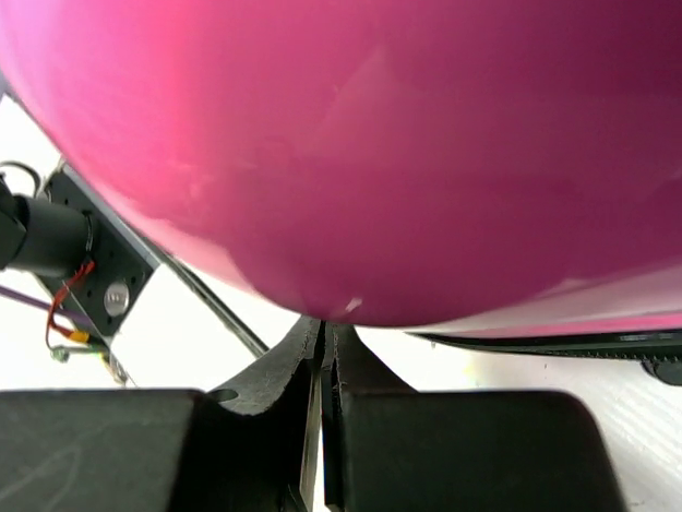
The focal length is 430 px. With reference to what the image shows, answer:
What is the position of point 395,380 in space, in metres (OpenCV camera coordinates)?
(0.011, 0.024, 0.084)

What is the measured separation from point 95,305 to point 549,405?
40.3cm

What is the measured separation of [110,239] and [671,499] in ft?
1.338

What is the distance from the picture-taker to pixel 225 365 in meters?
0.298

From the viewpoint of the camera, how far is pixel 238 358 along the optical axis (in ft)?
0.964

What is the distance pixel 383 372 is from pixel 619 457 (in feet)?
0.544

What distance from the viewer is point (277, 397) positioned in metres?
0.069

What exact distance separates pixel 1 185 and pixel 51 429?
356 millimetres

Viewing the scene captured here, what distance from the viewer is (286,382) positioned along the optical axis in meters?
0.080

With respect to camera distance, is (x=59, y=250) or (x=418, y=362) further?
(x=59, y=250)

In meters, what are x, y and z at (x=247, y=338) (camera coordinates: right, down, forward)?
(-0.064, 0.056, 0.294)

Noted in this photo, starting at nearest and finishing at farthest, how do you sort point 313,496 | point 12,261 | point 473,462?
point 473,462
point 313,496
point 12,261

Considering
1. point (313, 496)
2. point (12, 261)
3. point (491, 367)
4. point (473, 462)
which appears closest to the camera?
point (473, 462)

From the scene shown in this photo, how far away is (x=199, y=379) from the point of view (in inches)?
12.07

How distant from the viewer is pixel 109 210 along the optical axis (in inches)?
15.21

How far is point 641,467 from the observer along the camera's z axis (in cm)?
18.4

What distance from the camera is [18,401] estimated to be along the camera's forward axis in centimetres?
3.3

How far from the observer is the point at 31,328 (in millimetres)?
425

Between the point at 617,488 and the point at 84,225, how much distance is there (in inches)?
16.57

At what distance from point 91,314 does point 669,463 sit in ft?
1.310

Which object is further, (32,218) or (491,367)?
(32,218)

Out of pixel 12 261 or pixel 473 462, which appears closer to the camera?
pixel 473 462

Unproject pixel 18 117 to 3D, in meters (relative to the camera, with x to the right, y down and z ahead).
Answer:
(-0.379, -0.163, 0.502)
